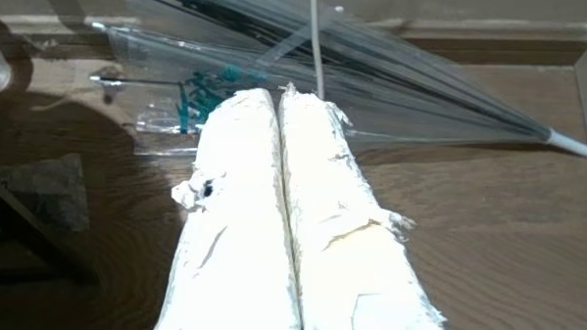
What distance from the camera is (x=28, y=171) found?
77.3cm

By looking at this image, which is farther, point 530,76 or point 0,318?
point 530,76

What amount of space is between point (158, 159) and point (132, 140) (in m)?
0.042

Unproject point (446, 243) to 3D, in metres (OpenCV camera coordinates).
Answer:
(0.179, 0.093, 0.777)

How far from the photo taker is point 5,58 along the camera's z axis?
0.824 meters

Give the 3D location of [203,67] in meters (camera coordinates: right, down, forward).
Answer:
(-0.109, -0.116, 0.740)

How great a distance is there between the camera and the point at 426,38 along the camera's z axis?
0.822 metres

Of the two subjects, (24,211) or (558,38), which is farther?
(558,38)

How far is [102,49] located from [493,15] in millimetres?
504

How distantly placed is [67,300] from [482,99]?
1.805 ft

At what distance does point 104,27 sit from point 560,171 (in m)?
0.597

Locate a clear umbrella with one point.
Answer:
(297,38)

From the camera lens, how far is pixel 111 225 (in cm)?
76.1

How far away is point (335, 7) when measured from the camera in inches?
30.36

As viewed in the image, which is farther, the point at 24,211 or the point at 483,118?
the point at 483,118

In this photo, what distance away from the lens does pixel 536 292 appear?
0.765 meters

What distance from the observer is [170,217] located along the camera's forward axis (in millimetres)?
773

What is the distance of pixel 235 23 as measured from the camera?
71.6cm
